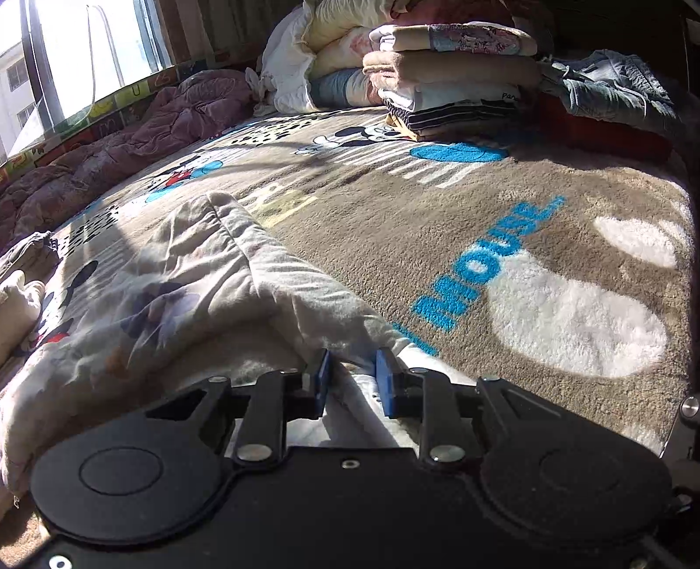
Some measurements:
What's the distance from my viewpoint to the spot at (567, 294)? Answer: about 165 mm
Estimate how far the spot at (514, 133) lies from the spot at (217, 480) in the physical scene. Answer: about 504 mm
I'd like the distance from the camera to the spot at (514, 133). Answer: about 397 mm
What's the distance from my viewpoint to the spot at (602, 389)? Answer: about 116 mm
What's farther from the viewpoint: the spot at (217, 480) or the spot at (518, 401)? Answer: the spot at (518, 401)
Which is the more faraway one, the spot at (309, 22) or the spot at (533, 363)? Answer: the spot at (309, 22)
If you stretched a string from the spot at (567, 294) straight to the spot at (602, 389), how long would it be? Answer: about 67 mm
